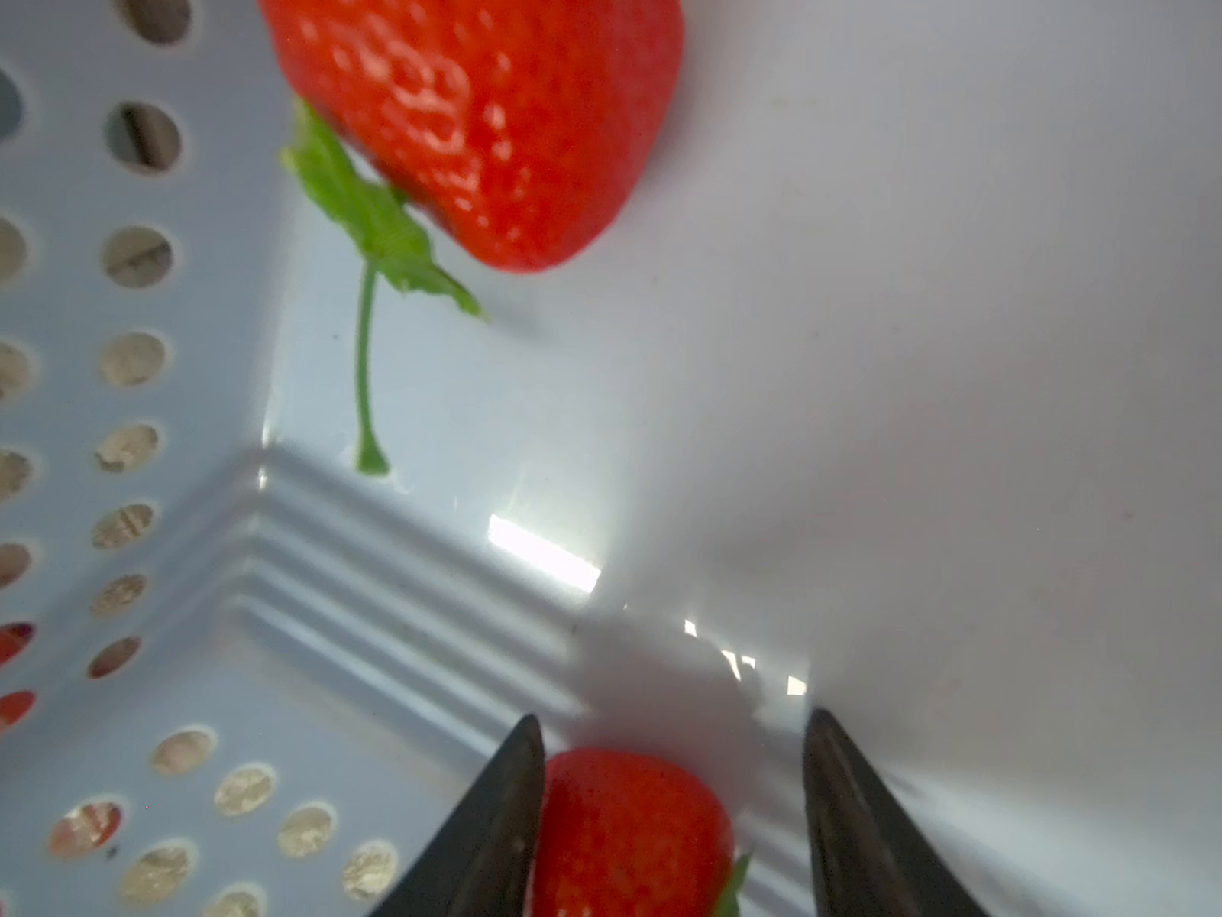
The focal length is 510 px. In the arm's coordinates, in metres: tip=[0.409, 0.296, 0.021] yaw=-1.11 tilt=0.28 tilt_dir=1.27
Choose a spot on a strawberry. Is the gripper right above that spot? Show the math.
Strawberry: pixel (630, 827)
Going straight down, the gripper lands at: (688, 718)
Offset right in the picture ≈ -0.007 m
Offset up in the picture ≈ -0.008 m
Picture right, in the arm's axes = (cos(yaw), sin(yaw)) = (cos(-1.11), sin(-1.11)) = (0.445, -0.896)
Picture up, in the arm's axes = (-sin(yaw), cos(yaw)) = (0.896, 0.445)
Move = offset right × picture right + offset up × picture up = -0.007 × (0.445, -0.896) + (-0.008) × (0.896, 0.445) = (-0.010, 0.003) m
New position = tip + move = (0.409, 0.296) + (-0.010, 0.003) = (0.399, 0.299) m
Length of the move = √((-0.010)² + 0.003²) = 0.010 m
Lined up (within 0.02 m)? 0.010 < 0.02, so yes
